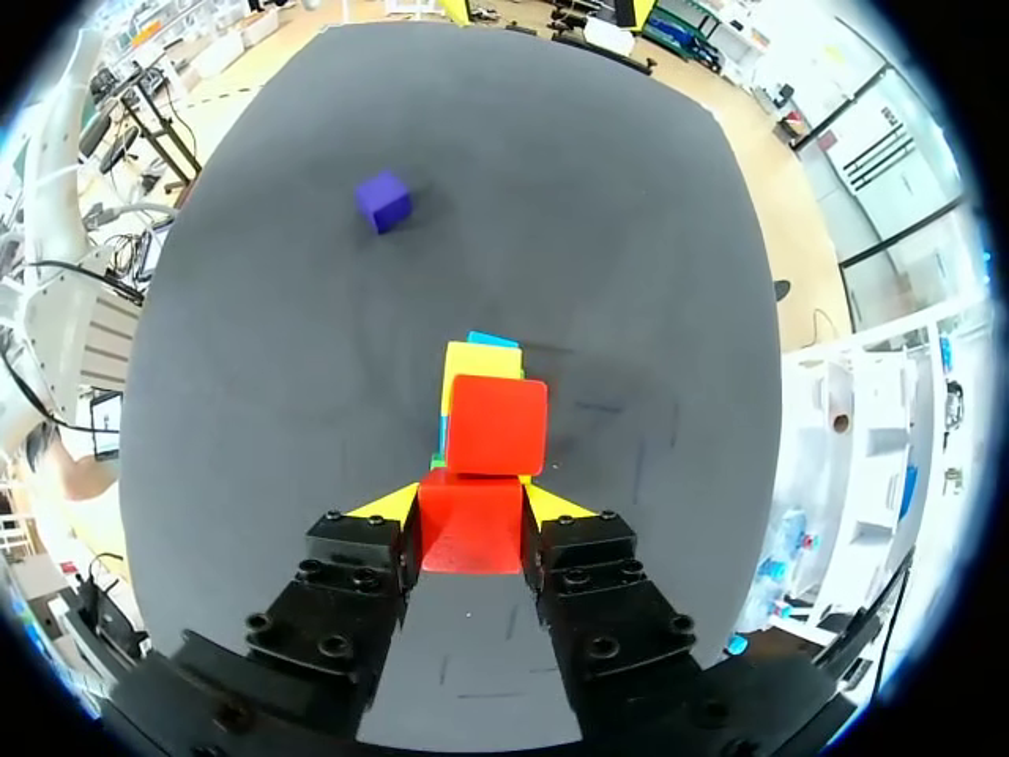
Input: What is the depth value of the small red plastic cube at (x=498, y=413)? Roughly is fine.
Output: 10 cm.
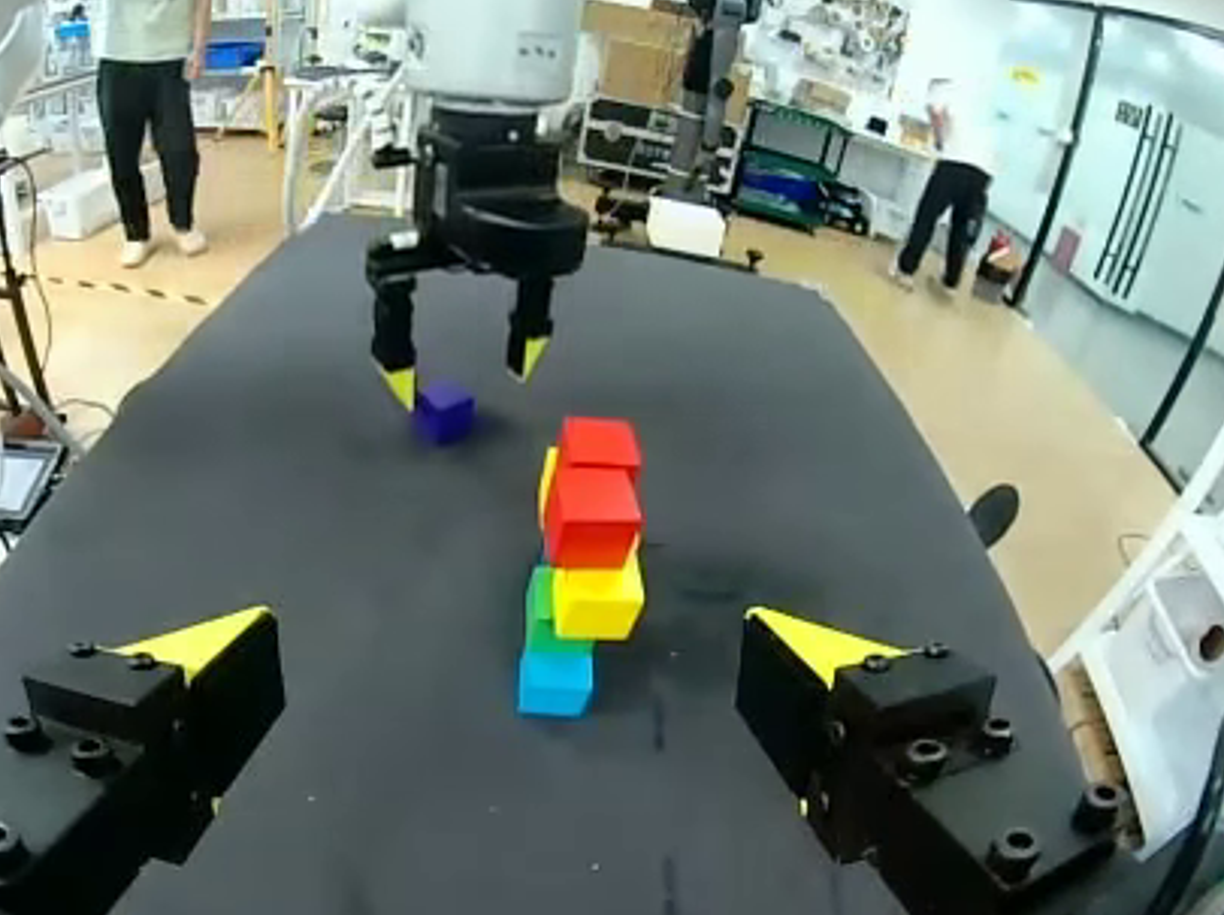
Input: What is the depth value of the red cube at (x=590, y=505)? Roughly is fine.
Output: 24 cm.
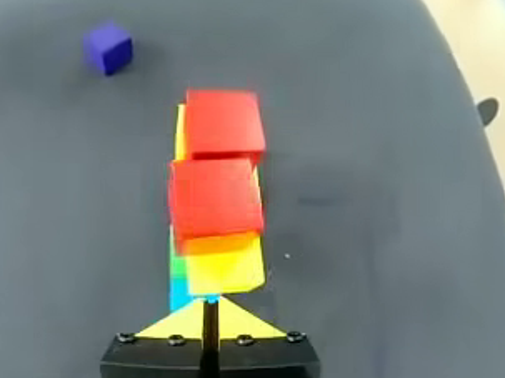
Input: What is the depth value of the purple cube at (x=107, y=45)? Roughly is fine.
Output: 26 cm.
